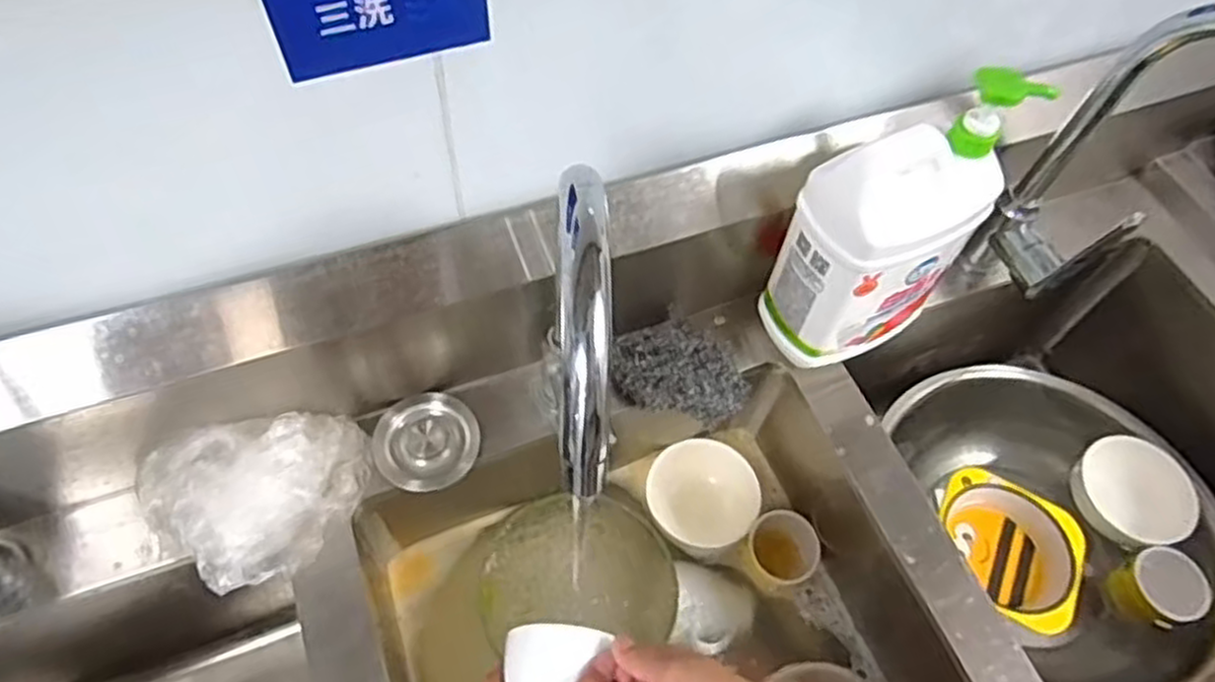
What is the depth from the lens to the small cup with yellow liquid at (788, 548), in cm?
77.8
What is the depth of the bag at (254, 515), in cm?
57.5
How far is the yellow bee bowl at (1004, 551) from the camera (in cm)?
77.3
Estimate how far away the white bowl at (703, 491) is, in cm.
79.6
